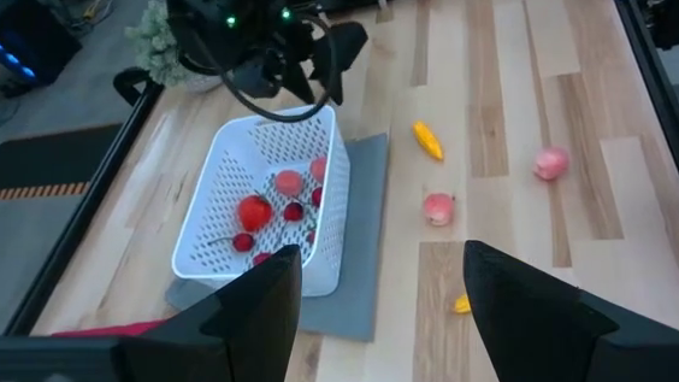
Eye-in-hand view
the small dark red round fruit near (242, 241) lateral displacement - 13 centimeters to the left
tool tip to the strawberry near (253, 210) - 35 centimeters
the small dark red round fruit near (242, 241) camera depth - 44 centimeters
